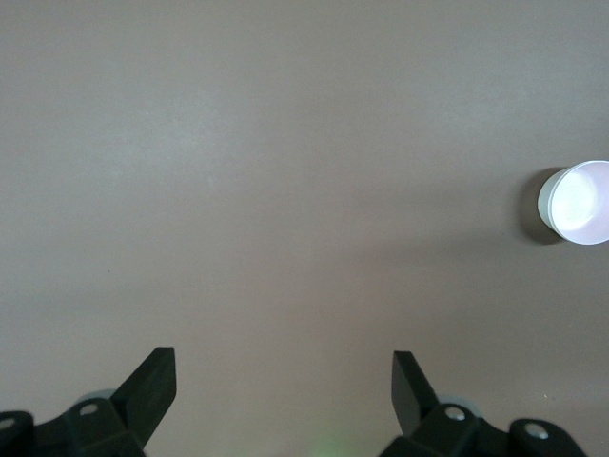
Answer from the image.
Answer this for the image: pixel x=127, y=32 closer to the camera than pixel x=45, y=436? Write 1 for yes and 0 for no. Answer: 0
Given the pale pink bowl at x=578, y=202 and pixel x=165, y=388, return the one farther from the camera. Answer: The pale pink bowl at x=578, y=202.
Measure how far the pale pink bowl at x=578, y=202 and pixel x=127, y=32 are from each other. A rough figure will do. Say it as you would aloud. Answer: Seventy centimetres.
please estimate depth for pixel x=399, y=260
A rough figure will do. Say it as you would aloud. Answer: Fifty-eight centimetres.
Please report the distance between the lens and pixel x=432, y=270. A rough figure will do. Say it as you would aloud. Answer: Fifty-eight centimetres.
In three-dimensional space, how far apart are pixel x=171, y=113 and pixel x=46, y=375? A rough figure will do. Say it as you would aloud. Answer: Forty-nine centimetres.
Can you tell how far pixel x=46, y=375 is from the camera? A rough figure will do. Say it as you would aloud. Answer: Sixty-two centimetres.
